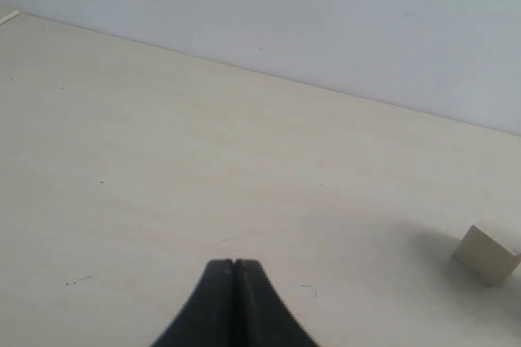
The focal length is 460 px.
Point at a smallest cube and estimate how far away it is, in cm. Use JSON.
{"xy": [491, 249], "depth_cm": 39.4}
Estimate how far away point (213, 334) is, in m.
0.081
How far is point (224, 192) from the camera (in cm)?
43.7
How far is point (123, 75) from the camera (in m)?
0.590
